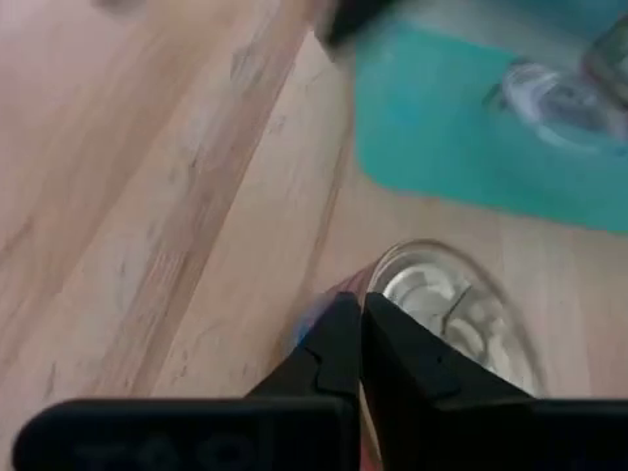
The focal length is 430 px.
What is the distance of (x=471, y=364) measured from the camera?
0.219 feet

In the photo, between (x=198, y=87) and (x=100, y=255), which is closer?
(x=100, y=255)

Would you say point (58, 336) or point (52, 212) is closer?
point (58, 336)

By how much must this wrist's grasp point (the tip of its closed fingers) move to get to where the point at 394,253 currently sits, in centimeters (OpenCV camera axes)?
(2.6, -1.1, 9.0)

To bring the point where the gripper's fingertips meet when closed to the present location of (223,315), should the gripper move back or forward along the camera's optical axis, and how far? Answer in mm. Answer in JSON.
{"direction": "forward", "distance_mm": 59}

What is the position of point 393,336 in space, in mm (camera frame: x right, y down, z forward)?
(15, 19, 78)

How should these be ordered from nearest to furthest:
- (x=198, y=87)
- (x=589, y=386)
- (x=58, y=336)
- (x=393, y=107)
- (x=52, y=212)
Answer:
(x=58, y=336) → (x=52, y=212) → (x=589, y=386) → (x=198, y=87) → (x=393, y=107)

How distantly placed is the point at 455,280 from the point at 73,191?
0.575 feet

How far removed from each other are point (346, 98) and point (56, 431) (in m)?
0.246

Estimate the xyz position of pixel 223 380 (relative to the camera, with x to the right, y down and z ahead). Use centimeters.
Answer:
(-3.3, 5.3, 15.5)

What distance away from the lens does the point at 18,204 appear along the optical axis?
0.558ft

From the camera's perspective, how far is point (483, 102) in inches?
11.51

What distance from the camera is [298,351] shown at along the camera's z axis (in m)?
0.072

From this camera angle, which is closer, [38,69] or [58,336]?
[58,336]

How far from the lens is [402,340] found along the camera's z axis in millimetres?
76

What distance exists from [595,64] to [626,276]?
0.131 meters

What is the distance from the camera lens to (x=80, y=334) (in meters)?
0.151

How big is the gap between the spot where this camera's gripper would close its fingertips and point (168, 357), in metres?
0.083

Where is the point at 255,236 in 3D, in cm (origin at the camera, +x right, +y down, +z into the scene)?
(-2.6, 0.0, 19.1)

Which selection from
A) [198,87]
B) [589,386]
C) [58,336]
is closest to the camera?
[58,336]

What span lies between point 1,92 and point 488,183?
253mm

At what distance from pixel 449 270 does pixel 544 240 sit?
76 mm

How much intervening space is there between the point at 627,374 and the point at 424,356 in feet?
0.646

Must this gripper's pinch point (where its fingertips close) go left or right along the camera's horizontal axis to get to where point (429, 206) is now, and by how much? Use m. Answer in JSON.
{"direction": "right", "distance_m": 0.051}

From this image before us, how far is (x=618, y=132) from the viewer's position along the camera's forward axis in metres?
0.252

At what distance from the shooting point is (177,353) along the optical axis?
156mm

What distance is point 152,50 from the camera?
9.28 inches
